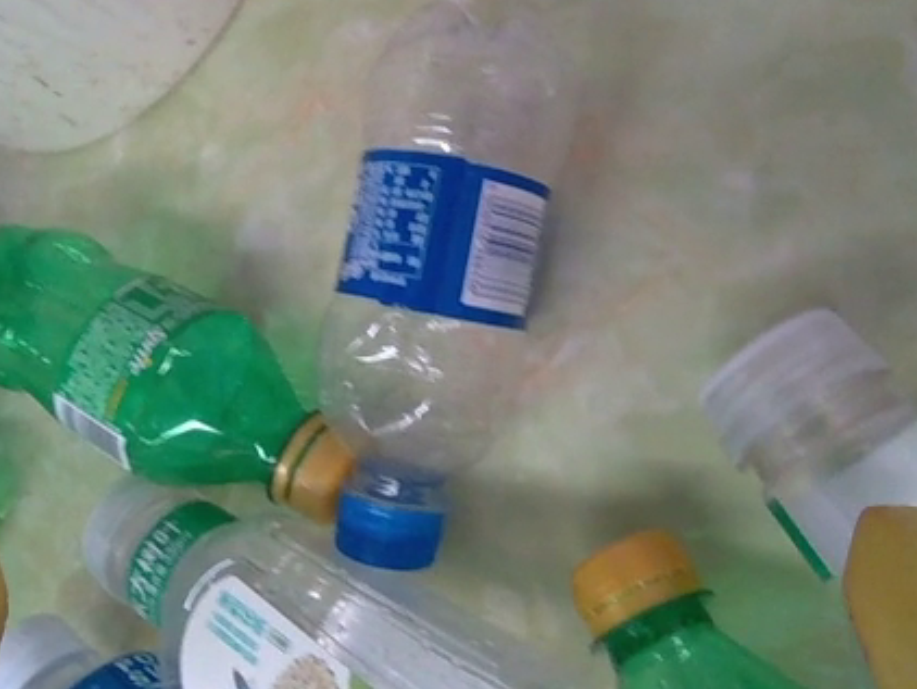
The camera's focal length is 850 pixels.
Could a parallel gripper set to 10 cm close around the blue label at pixel (446, 227)?
Options: No | Yes
Yes
From this vantage point, how far off is the blue label at pixel (446, 227)?
Options: 22.2 cm | 2.4 cm | 10.6 cm | 5.1 cm
22.2 cm
Depth to the green bottle at pixel (161, 374), please.
Options: 25.9 cm | 50.3 cm
25.9 cm
